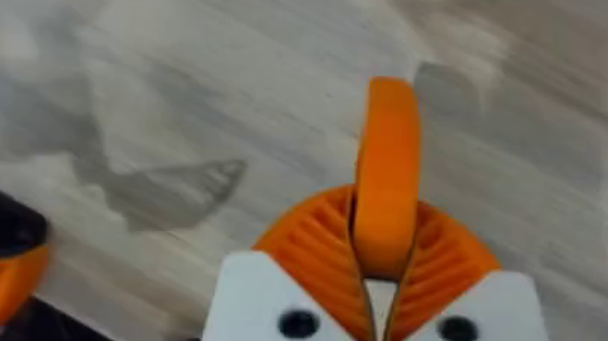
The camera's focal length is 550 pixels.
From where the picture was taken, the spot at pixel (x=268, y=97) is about 35 cm away.
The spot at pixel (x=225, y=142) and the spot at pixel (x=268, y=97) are 4 cm apart.
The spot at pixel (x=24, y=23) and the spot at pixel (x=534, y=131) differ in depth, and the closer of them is the spot at pixel (x=534, y=131).
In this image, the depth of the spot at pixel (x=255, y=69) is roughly 35 cm.
